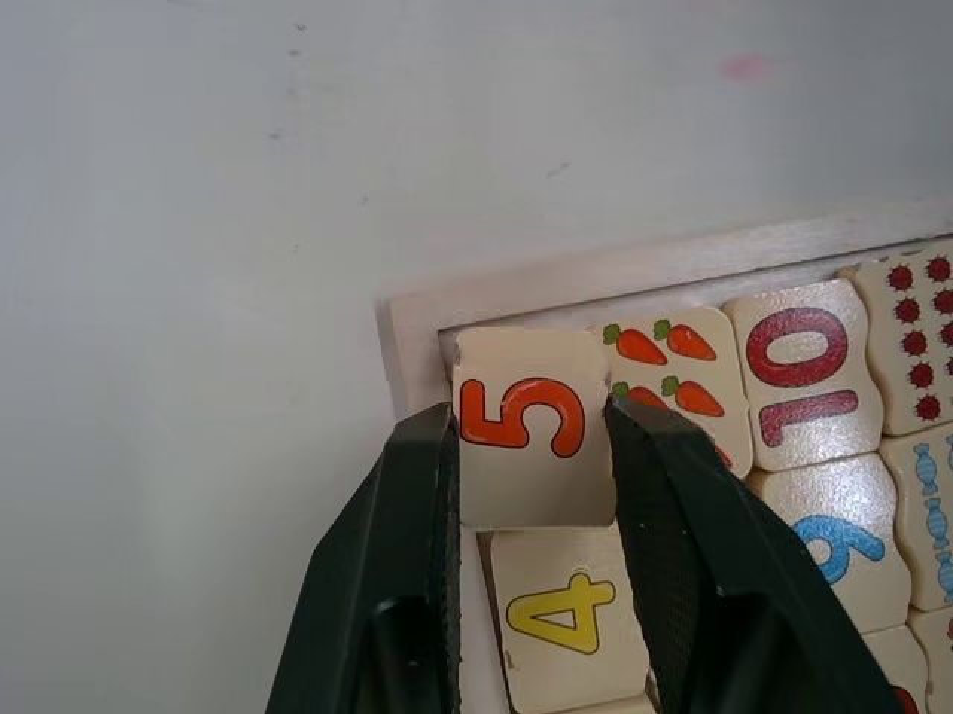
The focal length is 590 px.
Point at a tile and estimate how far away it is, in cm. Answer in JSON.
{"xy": [812, 393], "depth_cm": 11.5}
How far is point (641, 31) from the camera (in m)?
0.118
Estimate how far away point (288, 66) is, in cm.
11.3
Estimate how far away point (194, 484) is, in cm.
11.3
